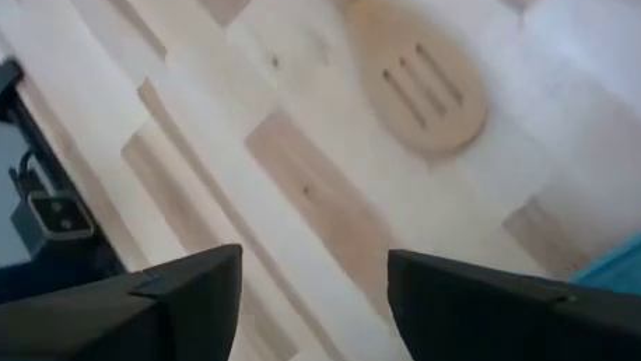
[INFO] the spot at (13, 126) depth beyond the spot at (473, 69): 0.13 m
[INFO] the spot at (74, 142) depth estimate: 0.38 m
[INFO] farther-by the spot at (83, 4) vs the spot at (386, 321): 0.10 m
[INFO] real distance the spot at (386, 321) to the spot at (473, 69): 0.16 m
[INFO] distance the spot at (595, 196) to the spot at (13, 126): 0.47 m
[INFO] viewer distance to the spot at (350, 150): 0.30 m
[INFO] the spot at (595, 196) z distance from camera: 0.26 m
